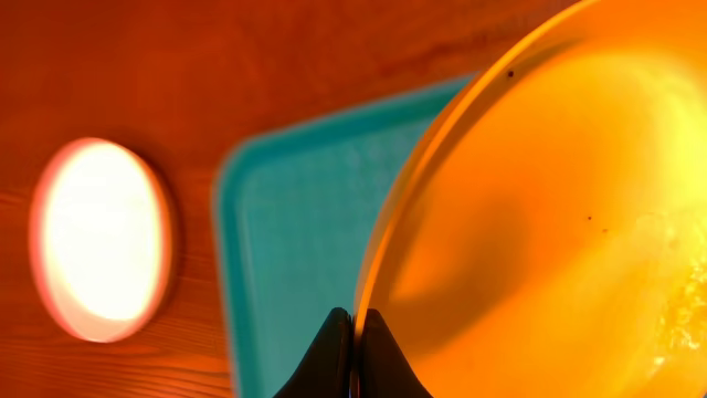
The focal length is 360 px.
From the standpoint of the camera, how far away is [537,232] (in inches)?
3.93

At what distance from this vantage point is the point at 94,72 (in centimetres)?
36.3

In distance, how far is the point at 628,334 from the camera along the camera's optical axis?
11.0 centimetres

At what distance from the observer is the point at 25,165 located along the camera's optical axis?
16.09 inches

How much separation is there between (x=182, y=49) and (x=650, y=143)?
1.119 ft

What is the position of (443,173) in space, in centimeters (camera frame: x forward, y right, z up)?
(9.1, 2.2, 0.7)

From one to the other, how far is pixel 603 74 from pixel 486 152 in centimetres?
3.8

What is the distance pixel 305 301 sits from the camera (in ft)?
0.853

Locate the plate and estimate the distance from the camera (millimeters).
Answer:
(554, 220), 100 millimeters

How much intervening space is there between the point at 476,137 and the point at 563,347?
0.232 ft

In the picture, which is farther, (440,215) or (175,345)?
(175,345)

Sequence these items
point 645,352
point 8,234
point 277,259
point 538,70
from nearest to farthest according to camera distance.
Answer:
point 538,70, point 645,352, point 277,259, point 8,234

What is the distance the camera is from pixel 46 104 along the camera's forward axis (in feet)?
1.297

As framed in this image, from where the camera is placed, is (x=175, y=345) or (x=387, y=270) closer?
(x=387, y=270)

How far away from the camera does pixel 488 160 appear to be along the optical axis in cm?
9.3

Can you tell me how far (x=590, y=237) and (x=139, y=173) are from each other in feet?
1.128

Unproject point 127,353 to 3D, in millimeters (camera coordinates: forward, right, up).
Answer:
(339, -218, -146)

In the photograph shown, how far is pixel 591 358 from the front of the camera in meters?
0.110
